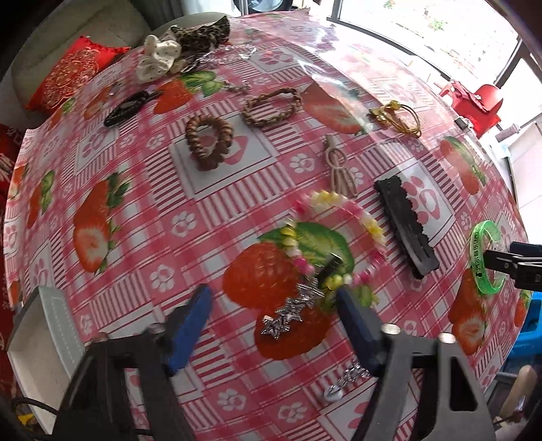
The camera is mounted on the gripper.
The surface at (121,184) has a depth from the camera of 14.6 centimeters.
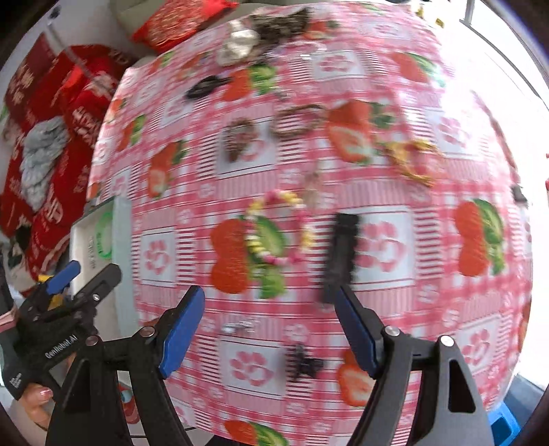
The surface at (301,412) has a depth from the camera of 16.3 centimeters.
